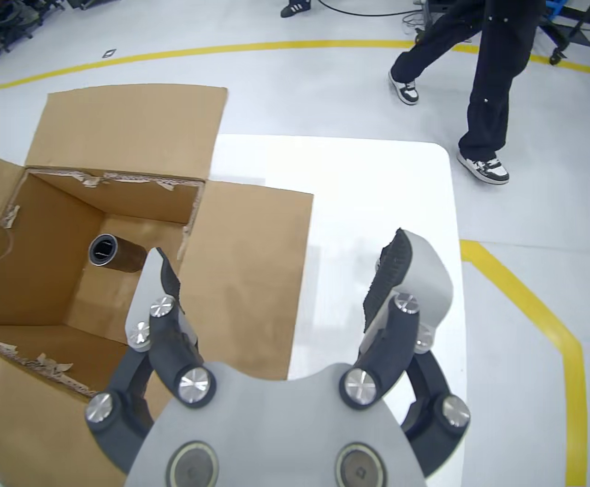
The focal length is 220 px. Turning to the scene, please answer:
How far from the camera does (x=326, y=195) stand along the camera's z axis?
15.82 inches

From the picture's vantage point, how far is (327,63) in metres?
1.491

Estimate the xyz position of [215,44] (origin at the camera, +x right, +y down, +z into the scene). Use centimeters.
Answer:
(-56.9, -157.1, 173.3)

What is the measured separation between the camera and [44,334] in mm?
294

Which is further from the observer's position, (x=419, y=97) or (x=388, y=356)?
(x=419, y=97)

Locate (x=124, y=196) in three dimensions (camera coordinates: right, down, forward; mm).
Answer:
(-237, -57, 319)

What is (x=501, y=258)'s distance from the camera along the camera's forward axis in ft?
2.839

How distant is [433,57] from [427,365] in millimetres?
1568

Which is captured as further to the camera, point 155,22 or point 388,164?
point 155,22

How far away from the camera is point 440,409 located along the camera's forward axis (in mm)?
60

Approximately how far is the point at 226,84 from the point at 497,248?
1.877 m

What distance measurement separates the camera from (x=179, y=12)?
2.030 meters

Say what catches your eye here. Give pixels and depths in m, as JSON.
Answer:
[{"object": "cylinder", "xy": [115, 254], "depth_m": 0.323}]

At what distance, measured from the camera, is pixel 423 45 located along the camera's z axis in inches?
40.93

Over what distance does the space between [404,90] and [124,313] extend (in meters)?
1.675

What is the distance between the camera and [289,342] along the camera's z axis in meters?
0.178

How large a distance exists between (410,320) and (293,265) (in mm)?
133

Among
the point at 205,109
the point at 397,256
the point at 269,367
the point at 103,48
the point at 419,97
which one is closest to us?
the point at 397,256
